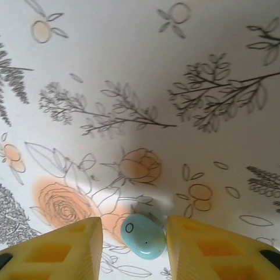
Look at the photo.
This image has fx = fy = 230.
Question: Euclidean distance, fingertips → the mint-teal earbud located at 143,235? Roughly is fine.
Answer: 1 cm

